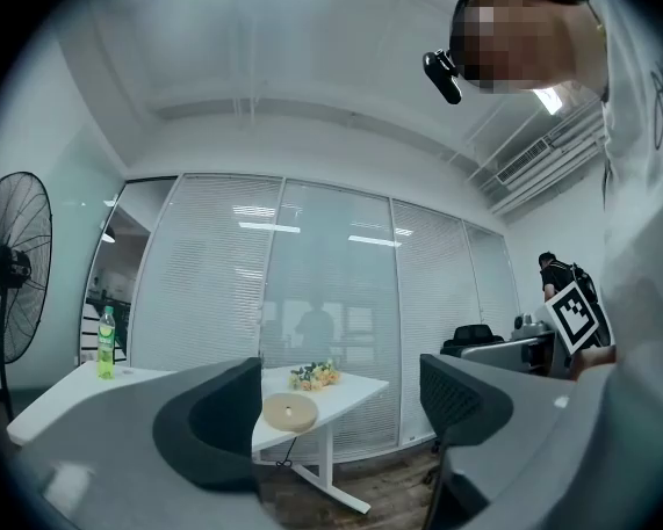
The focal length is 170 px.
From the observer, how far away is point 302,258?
53.49 inches

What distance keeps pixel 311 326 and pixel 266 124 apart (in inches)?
92.89

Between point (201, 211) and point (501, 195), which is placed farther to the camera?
point (501, 195)

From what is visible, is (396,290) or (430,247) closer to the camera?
(396,290)

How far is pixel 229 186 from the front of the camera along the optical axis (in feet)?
4.811

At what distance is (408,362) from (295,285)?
1.085 m

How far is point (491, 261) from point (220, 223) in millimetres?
3099

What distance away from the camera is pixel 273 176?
5.083ft

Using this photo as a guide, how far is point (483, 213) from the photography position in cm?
208.2

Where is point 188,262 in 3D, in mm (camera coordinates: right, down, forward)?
(-1117, -27, 1181)

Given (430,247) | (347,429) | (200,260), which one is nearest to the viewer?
(347,429)

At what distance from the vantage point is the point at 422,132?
180.5 cm

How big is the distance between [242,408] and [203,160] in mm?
2244

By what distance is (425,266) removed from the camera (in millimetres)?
1546

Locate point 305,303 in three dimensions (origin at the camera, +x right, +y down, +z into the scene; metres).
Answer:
(-0.187, 0.277, 1.250)

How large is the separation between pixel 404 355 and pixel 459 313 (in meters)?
0.765

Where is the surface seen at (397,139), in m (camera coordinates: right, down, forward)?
(0.931, -1.857, 2.156)

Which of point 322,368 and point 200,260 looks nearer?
point 322,368

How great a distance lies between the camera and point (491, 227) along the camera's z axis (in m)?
2.024

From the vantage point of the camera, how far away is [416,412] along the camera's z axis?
1079 millimetres

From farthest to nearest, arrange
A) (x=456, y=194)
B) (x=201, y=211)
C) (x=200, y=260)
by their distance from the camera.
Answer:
(x=456, y=194) > (x=201, y=211) > (x=200, y=260)

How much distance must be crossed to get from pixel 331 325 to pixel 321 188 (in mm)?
1244

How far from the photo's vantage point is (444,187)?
6.665 ft
